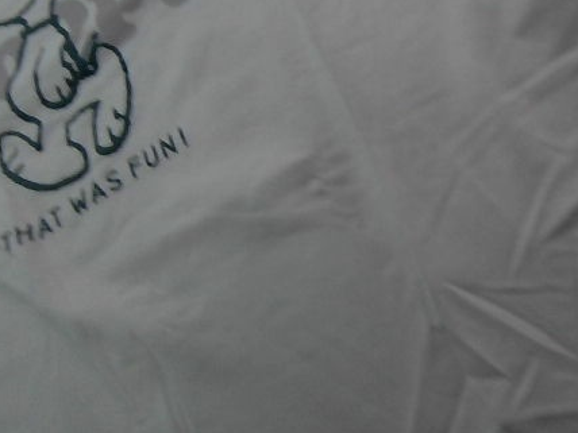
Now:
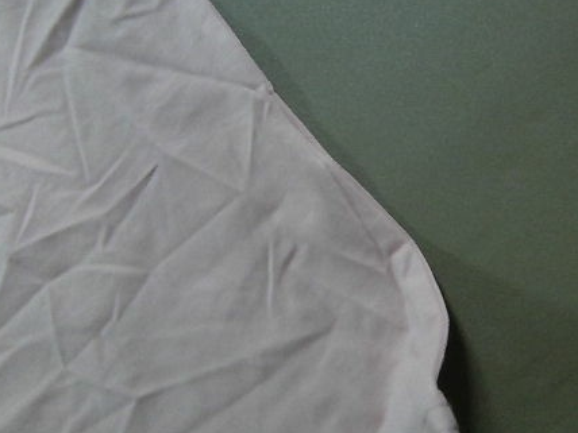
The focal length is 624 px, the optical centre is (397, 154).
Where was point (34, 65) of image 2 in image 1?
[549, 238]
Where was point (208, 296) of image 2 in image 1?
out of view
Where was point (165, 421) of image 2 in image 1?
out of view
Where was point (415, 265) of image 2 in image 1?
out of view
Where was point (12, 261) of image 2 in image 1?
[503, 427]
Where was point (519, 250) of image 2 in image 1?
out of view
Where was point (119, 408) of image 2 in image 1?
out of view
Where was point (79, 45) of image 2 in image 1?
out of view
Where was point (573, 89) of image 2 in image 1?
out of view
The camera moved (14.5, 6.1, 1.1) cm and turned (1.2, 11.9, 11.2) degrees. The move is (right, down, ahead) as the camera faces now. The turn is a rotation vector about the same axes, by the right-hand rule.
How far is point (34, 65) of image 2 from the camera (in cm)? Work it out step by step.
In image 1: (549, 238)
Lens distortion: small
With the camera's turn undone = (549, 238) rotated by (-1.2, -11.9, -11.2) degrees = (432, 231)
Disparity in x = 432 − 34 = 398 px
Pixels from centre = 432 − 397 = 35 px
Depth = (focal length × move right − pixels from centre × move ahead) ÷ disparity = (624 × 14.5 − 35 × 1.1) ÷ 398 = (9048 − 38.5) ÷ 398 = 9009.5 ÷ 398 = 22.6 cm
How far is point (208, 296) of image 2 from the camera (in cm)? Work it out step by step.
In image 1: out of view, so can't triangulate
Depth by eye ≈ 20.8 cm
